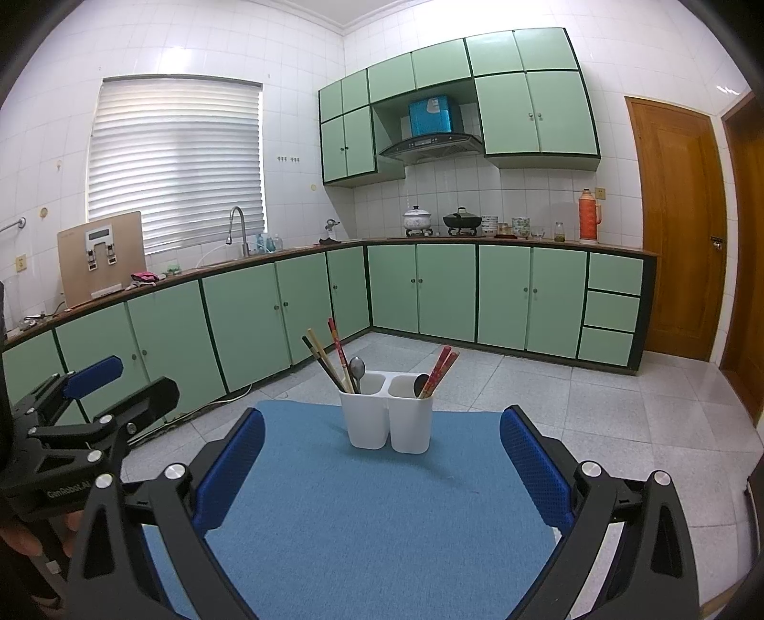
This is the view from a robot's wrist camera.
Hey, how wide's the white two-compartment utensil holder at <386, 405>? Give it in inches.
5.6 inches
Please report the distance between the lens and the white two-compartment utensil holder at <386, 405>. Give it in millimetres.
443 millimetres
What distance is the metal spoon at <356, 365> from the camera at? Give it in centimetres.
50.3 centimetres
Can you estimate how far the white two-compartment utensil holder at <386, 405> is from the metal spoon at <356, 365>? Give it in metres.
0.096 metres
